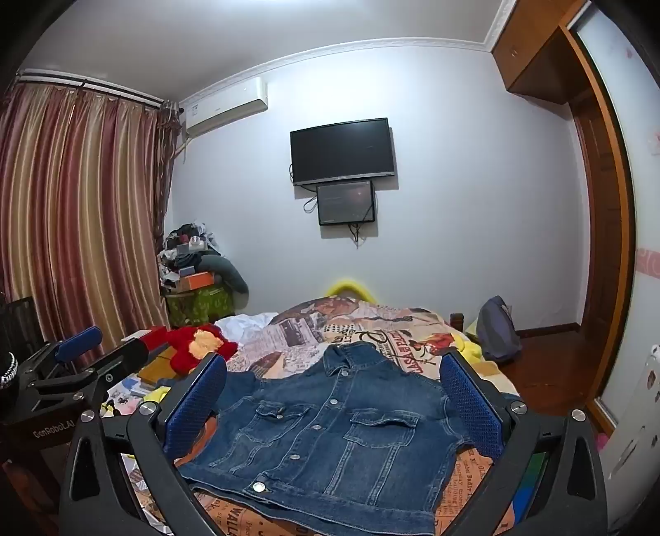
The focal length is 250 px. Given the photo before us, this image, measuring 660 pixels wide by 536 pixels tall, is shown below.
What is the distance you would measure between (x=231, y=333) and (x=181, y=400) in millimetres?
1179

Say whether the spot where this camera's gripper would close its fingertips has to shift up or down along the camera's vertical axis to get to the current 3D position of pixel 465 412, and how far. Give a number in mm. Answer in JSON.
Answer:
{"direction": "down", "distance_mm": 19}

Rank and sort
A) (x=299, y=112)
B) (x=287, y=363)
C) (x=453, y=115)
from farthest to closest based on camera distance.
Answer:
(x=299, y=112)
(x=453, y=115)
(x=287, y=363)

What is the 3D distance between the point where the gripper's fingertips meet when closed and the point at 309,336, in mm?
871

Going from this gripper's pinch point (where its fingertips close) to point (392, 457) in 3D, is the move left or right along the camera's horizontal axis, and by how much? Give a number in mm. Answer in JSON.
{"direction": "right", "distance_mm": 87}

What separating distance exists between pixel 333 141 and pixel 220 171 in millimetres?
1061

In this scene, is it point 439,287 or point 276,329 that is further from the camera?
point 439,287

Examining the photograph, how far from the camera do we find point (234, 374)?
0.684m

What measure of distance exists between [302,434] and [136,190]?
2252 millimetres

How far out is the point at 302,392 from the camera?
587mm

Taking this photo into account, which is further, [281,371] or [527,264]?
[527,264]

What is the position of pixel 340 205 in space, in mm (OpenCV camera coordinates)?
(54, -513, 1732)

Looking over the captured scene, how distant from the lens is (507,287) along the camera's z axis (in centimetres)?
161.4

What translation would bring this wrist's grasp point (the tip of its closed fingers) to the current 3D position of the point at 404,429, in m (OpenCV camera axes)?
(0.133, 0.248, 0.273)

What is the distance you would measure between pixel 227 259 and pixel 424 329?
164.8 cm

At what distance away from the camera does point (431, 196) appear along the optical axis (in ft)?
5.368

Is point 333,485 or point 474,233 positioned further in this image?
point 474,233

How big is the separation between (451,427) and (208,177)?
2.464m

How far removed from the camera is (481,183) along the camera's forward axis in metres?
1.521

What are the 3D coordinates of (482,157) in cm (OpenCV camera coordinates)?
(109.9, -88.7, 147.7)

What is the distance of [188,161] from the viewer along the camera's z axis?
204.6 centimetres

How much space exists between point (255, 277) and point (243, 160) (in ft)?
3.363

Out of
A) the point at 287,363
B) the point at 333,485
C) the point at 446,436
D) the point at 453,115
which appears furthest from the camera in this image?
the point at 453,115

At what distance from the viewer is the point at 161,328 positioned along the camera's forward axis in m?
1.234

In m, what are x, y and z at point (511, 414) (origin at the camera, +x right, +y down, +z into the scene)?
(0.060, 0.046, 0.059)

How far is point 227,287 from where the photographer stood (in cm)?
208.1

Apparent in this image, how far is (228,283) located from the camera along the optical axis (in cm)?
197.1
